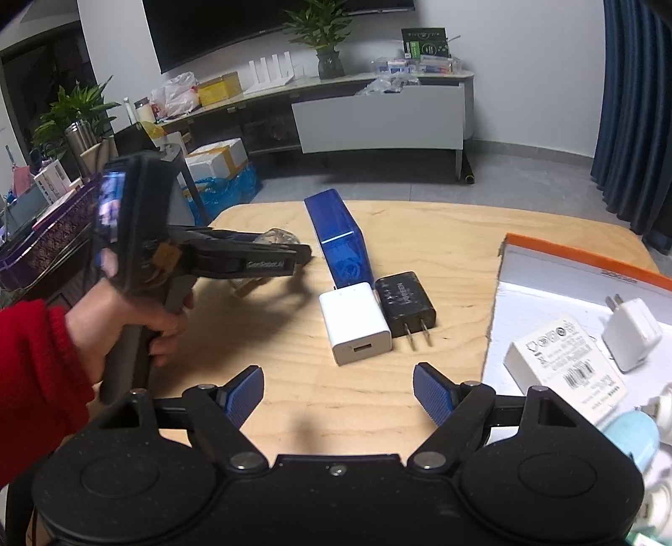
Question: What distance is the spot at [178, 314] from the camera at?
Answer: 21.3 cm

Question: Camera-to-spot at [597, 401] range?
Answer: 13.0 cm

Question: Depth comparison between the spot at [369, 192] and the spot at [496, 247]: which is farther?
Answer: the spot at [369, 192]

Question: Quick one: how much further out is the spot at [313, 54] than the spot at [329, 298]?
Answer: 91.1 cm

